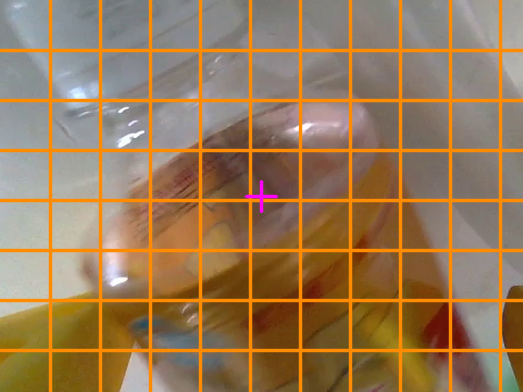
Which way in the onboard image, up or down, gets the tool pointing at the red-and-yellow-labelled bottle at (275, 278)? up
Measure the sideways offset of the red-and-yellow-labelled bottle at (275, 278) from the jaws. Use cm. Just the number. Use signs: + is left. 0.6
